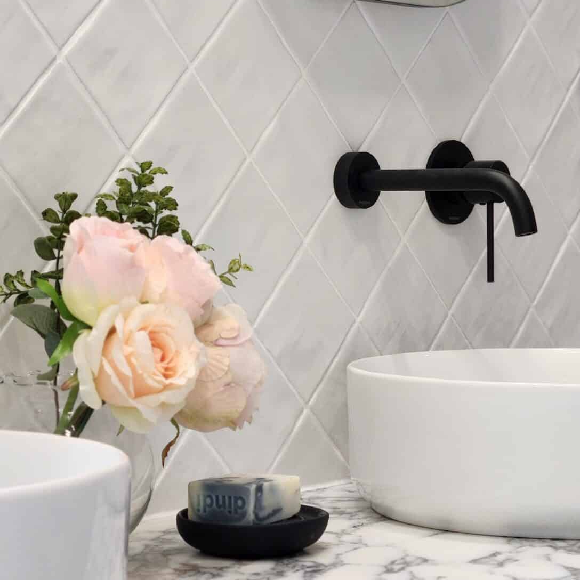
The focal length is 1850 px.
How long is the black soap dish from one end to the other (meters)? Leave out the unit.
0.10
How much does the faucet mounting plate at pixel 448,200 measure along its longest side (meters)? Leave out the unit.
0.08
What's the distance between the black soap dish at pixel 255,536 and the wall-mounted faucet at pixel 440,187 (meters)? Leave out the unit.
0.36
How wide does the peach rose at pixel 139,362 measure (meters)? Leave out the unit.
0.09
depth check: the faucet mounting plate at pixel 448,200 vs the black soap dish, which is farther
faucet mounting plate
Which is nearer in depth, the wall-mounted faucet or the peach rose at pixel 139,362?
peach rose
